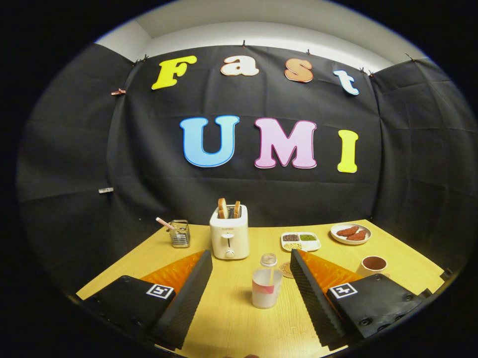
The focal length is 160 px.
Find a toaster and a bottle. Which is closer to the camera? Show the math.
Toaster: pixel (229, 229), depth ≈ 47.3 cm
Bottle: pixel (267, 275), depth ≈ 25.8 cm
Depths: 25.8 < 47.3
Closer: bottle
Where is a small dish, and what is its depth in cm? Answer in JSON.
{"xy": [344, 225], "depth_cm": 70.1}
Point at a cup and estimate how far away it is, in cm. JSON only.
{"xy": [373, 265], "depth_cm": 31.7}
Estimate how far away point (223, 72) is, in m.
0.740
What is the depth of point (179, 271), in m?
0.096
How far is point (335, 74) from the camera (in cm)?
82.1
